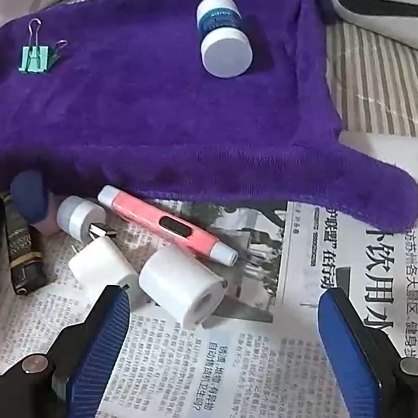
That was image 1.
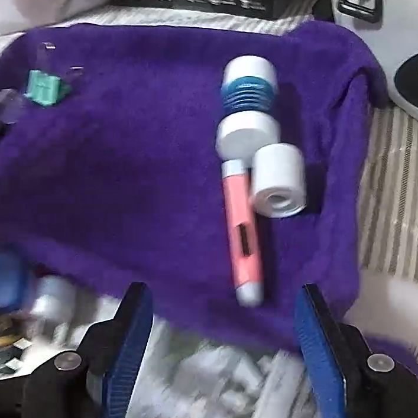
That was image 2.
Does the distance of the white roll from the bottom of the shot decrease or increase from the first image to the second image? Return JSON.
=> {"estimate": "increase"}
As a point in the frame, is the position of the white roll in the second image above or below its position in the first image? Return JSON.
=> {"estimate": "above"}
